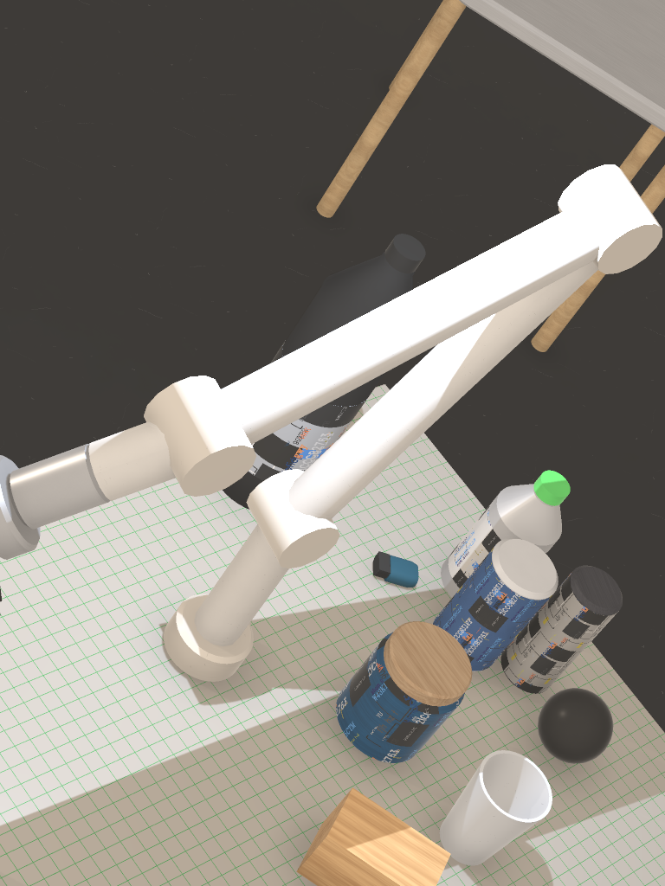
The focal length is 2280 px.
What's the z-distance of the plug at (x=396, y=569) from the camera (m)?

around 2.07 meters

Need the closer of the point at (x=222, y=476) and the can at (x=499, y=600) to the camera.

the point at (x=222, y=476)

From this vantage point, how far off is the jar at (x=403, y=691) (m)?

around 1.88 meters

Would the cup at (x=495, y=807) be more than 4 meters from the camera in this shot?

no

